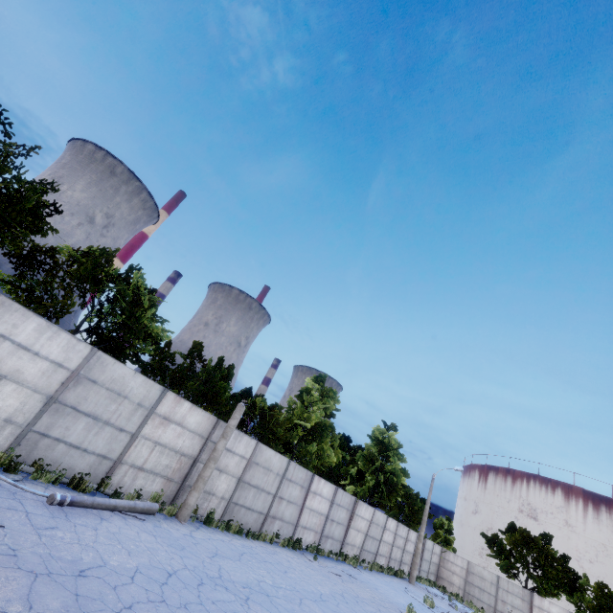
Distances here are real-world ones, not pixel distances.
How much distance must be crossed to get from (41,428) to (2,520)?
394cm

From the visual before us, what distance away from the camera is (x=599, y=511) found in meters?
73.9

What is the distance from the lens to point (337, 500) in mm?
20703

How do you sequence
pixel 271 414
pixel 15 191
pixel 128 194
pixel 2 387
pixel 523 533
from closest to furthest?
pixel 2 387 → pixel 15 191 → pixel 271 414 → pixel 523 533 → pixel 128 194

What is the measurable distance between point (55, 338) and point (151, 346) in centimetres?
888

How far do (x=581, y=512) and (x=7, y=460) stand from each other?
4351 inches

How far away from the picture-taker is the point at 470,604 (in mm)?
29391

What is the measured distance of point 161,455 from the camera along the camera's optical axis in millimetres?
12023

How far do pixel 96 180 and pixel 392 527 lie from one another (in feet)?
270

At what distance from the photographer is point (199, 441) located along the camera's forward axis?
13234mm

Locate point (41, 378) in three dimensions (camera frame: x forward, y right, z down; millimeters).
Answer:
(9336, -8067, 2203)

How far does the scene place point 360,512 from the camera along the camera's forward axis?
73.8 feet

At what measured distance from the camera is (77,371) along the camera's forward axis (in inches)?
392

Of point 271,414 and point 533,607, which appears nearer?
point 271,414

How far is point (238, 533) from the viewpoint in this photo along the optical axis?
13656 millimetres

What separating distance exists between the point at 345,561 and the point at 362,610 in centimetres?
983

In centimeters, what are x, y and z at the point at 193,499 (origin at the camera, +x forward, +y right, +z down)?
(1180, -433, 743)

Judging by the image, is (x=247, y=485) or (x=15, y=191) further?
(x=247, y=485)

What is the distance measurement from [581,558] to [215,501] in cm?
10080

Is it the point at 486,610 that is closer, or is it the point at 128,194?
the point at 486,610

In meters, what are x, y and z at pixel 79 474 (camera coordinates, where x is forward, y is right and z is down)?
(9.51, -7.06, 5.21)

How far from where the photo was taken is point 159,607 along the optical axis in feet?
19.2

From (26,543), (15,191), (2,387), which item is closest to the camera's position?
(26,543)
